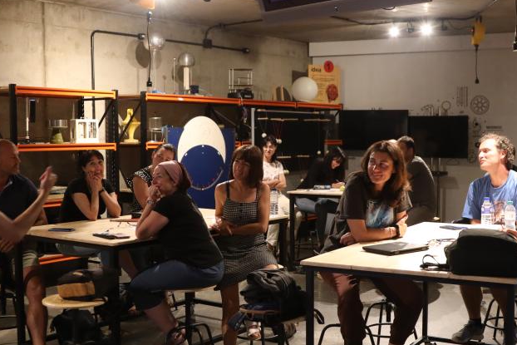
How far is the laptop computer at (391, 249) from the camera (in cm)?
373.3
